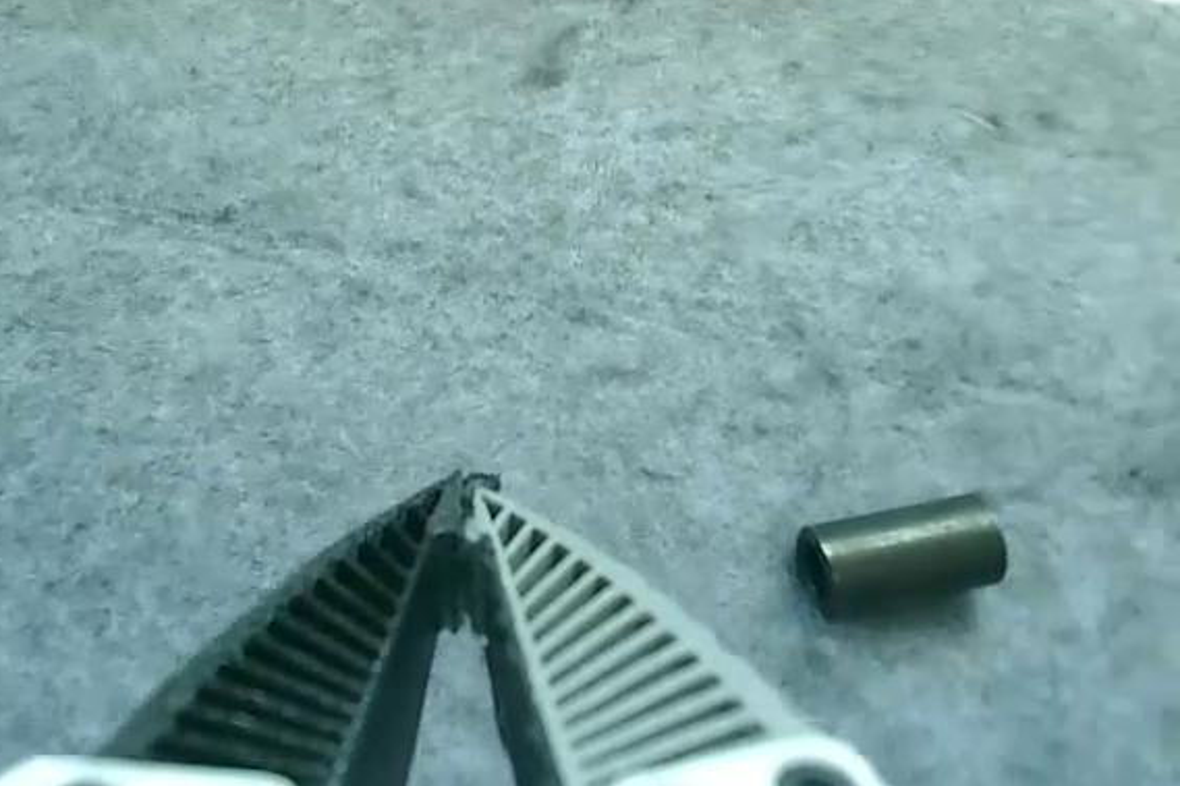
Operator: Let's figure out how wide the loose sleeve is.
Robot: 1.6 cm
